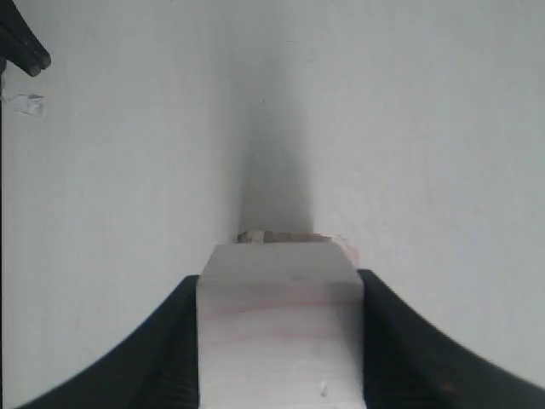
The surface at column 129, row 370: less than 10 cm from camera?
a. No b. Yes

b. Yes

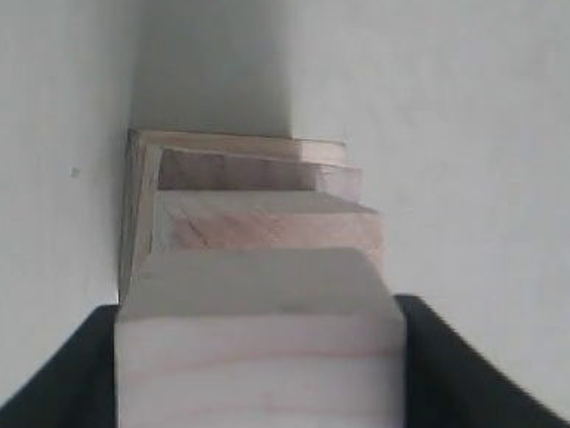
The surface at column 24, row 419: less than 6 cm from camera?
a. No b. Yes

a. No

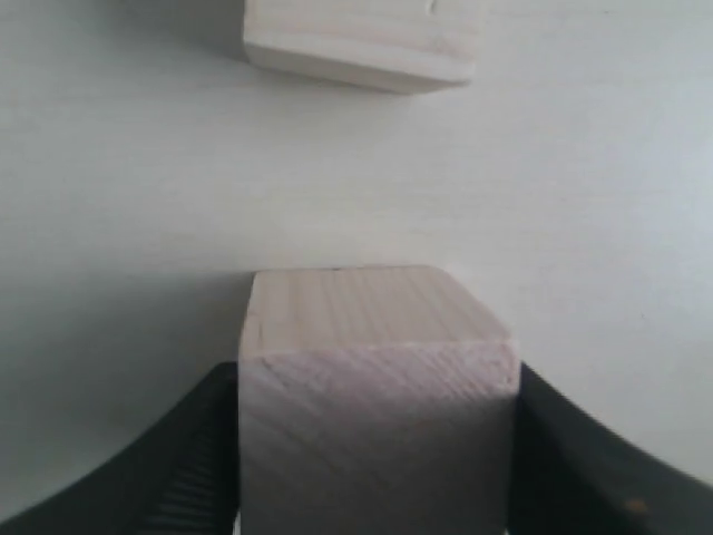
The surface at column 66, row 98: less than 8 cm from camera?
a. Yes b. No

b. No

